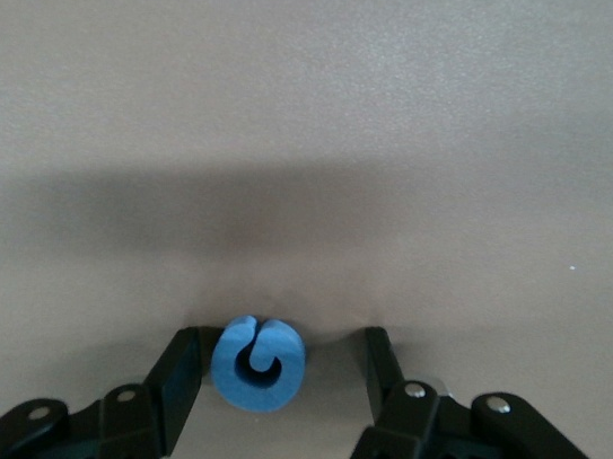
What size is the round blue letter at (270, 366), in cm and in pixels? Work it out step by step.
True size ~ 3.1 cm
Edge pixels: (213, 358), (304, 371)
Size in the image = sqrt((304 - 213)**2 + (371 - 358)**2) = 92 px
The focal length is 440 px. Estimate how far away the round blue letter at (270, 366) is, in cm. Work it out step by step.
Depth = focal length * true size / size in the image = 440 * 3.1 / 92 = 14.8 cm
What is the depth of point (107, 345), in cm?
15.1
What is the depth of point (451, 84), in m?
0.138
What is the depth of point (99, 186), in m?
0.144
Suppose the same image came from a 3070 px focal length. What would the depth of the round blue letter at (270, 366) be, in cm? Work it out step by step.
Depth = focal length * true size / size in the image = 3070 * 3.1 / 92 = 103.4 cm
